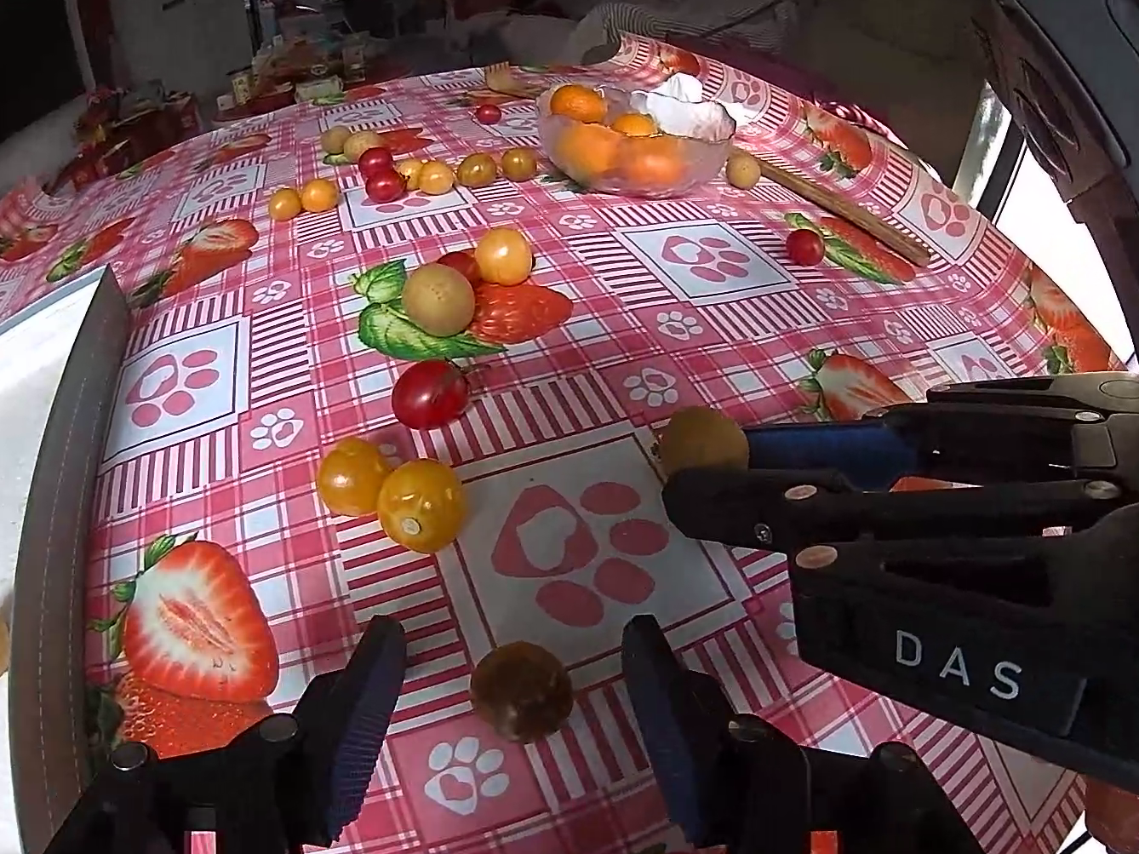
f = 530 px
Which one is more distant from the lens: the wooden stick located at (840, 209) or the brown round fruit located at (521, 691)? the wooden stick
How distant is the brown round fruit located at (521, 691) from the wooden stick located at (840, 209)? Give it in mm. 363 mm
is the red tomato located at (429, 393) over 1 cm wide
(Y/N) Y
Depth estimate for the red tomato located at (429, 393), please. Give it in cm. 15.1 cm
